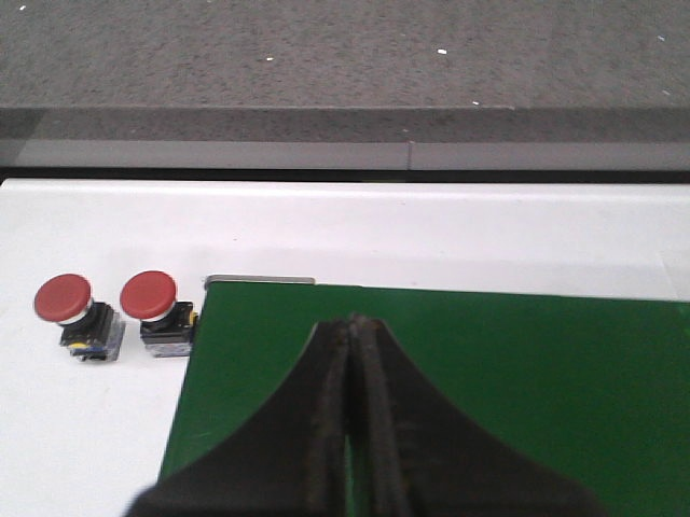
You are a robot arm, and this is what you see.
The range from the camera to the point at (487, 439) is 0.071 metres.
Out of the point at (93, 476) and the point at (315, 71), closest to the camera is the point at (93, 476).
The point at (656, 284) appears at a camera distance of 0.436 metres.
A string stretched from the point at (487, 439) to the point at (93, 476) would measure 0.377 metres.
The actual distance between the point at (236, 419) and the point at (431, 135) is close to 0.286 metres.
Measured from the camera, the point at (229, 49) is 0.509 metres away.
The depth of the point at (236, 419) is 0.317 metres.
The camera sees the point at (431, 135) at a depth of 0.467 metres.
